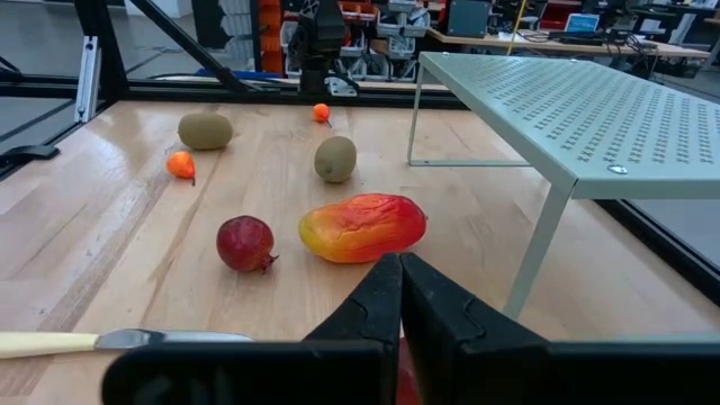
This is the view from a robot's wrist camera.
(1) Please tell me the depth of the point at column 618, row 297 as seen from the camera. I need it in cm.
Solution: 33.1cm
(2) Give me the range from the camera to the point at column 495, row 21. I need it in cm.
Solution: 271.1cm
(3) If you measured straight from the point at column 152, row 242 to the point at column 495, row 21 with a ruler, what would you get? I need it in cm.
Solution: 300.0cm
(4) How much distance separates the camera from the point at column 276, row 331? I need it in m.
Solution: 0.277m
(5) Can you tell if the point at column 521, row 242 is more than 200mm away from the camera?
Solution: yes
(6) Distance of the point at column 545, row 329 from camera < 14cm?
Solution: no
